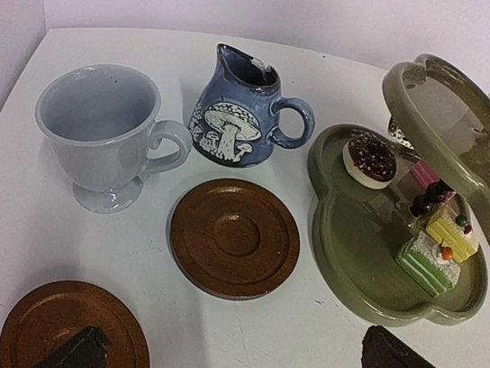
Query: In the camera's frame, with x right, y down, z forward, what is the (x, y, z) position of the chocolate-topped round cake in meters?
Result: (0.146, -0.031, 0.311)
